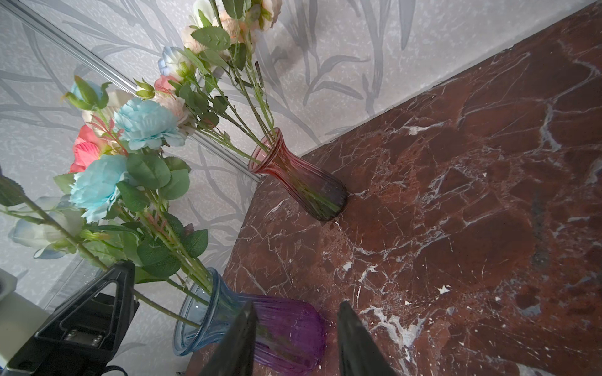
Q: How far left or right should I steer the arm to line up with the vase at (287, 331)? I need it in millimetres. Roughly is fine. Write numbers in words.
A: six millimetres to the left
Q: Find the distance between the vase at (287, 331) and the camera. I need it in millimetres. Roughly is fine. Write numbers in words.
A: three hundred thirty-one millimetres
Q: For alignment with the vase at (287, 331), how much vertical motion in the tool frame does the gripper need? I need it in millimetres. Roughly is fine. Write numbers in words.
A: two hundred forty-eight millimetres down
